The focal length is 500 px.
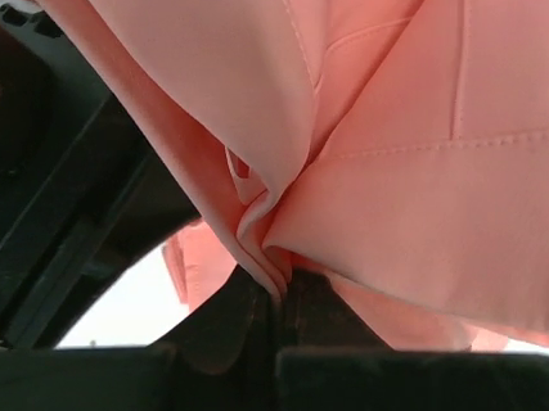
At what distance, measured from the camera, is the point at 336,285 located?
0.12m

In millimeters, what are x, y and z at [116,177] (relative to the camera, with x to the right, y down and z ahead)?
(-42, -7, 138)

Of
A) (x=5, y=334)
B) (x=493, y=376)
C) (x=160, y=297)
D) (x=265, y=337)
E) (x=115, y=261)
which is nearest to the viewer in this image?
(x=493, y=376)

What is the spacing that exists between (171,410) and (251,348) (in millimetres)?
36

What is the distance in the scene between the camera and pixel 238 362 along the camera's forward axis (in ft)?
0.21

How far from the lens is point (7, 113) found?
11.6 cm

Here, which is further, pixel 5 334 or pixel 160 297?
pixel 160 297

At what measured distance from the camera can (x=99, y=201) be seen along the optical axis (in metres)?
0.14

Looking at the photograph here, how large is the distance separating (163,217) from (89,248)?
0.04 meters

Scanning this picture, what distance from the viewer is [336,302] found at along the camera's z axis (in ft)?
0.32

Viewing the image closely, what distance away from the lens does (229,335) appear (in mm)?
82

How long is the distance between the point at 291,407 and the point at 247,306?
2.58 inches

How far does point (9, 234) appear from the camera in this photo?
116mm

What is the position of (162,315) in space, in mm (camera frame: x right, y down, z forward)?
(-60, 60, 278)

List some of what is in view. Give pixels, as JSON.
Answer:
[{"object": "pink skirt", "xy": [457, 114]}]

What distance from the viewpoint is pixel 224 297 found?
10.2cm

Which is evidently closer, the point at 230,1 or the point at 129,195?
the point at 230,1

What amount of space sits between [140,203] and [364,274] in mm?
82
